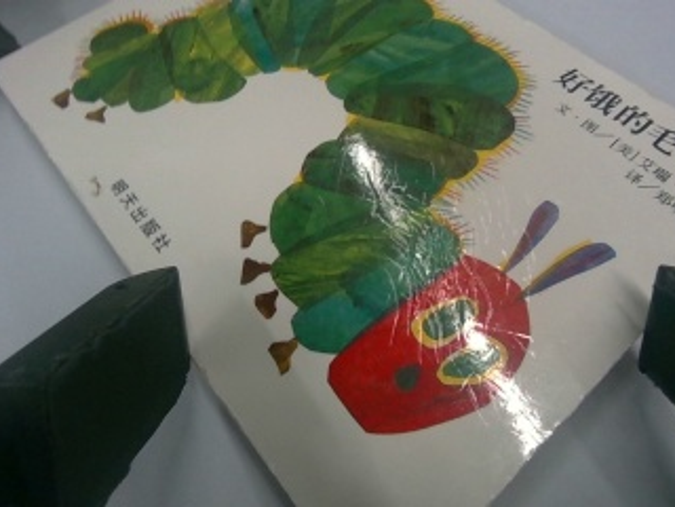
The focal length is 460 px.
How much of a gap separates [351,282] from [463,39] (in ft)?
0.300

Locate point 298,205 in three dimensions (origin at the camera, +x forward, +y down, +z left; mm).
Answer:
(106, -11, 9)

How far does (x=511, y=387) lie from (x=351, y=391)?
31 mm

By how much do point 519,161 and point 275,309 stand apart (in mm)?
74

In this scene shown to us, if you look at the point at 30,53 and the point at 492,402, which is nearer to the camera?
the point at 492,402

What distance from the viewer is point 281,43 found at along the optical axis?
0.147 m

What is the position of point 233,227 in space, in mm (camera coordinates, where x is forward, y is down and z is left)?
(109, -6, 24)

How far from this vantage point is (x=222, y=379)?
0.104m

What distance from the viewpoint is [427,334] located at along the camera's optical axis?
0.091 meters

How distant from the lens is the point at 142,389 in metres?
0.068

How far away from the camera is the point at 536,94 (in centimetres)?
12.8

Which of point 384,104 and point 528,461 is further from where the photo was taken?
point 384,104

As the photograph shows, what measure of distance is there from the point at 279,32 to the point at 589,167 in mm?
103

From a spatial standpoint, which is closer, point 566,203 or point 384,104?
point 566,203

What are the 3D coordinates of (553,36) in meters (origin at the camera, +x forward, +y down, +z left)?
(0.137, -0.067, -0.067)

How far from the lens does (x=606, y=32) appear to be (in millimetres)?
141

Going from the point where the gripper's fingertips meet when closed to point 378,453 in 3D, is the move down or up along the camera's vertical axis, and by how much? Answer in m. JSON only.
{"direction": "down", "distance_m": 0.030}

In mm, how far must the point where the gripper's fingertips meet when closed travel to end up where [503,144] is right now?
46

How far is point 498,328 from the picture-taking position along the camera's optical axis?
0.092 meters

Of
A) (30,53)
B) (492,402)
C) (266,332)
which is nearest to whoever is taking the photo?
(492,402)

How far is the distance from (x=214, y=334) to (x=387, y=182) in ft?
0.172

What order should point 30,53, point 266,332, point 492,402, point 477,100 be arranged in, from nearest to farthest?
point 492,402 → point 266,332 → point 477,100 → point 30,53

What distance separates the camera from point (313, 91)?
0.138 meters

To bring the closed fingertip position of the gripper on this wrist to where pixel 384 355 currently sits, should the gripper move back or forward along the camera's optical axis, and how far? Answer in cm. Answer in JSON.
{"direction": "back", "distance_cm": 2.1}

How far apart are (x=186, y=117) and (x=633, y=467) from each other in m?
0.143

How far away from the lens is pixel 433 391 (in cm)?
8.7

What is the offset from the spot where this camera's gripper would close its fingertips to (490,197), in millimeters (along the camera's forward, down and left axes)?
(3, -21, -22)
